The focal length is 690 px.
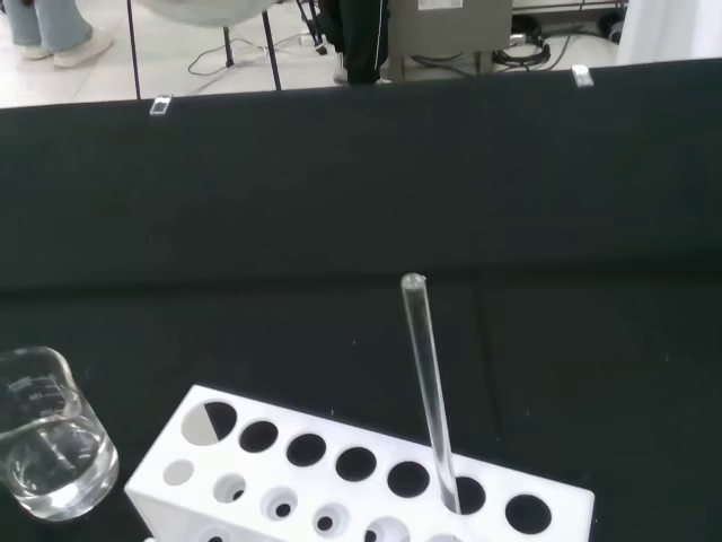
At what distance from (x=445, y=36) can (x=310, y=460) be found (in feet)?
6.766

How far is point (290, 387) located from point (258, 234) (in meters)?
0.186

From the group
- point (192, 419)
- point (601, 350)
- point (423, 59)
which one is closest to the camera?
point (192, 419)

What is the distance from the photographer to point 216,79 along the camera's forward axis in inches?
97.58

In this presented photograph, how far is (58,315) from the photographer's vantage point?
0.584m

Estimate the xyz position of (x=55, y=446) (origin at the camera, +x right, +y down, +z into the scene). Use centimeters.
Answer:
(-18.4, 10.4, 41.4)

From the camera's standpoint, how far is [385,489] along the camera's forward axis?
346 mm

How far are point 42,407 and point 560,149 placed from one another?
52.5cm

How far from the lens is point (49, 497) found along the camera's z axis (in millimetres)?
424

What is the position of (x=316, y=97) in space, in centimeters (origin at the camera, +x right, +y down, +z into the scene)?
(-5.7, -20.8, 82.1)

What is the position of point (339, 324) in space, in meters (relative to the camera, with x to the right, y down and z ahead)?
(-0.020, 0.042, 0.551)

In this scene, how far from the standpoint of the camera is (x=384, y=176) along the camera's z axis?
2.277 ft

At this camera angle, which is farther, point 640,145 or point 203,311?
point 640,145

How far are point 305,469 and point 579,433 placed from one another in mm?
203

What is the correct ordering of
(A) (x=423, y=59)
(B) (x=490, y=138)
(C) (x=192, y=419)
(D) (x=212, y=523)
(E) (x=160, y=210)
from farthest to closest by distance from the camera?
(A) (x=423, y=59) > (B) (x=490, y=138) > (E) (x=160, y=210) > (C) (x=192, y=419) > (D) (x=212, y=523)

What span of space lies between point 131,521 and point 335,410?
0.489 ft

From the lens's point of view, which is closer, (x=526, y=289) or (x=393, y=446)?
(x=393, y=446)

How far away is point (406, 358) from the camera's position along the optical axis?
521mm

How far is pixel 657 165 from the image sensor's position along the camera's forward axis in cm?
67.2

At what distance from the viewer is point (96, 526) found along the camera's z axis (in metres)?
0.441

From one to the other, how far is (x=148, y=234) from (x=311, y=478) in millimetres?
377

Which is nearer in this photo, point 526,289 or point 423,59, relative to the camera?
point 526,289

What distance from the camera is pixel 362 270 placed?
596 mm
